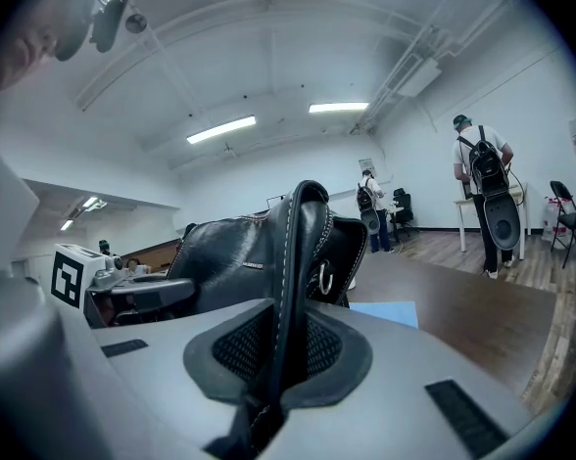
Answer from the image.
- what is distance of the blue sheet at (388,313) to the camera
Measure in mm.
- Approx. 320 mm
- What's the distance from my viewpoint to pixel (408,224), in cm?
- Approx. 341.9 cm
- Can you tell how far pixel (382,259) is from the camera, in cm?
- Approx. 69.5 cm
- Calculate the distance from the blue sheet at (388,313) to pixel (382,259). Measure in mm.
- Approx. 444 mm
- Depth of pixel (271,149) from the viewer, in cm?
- Approx. 349.5 cm
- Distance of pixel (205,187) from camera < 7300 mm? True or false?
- True
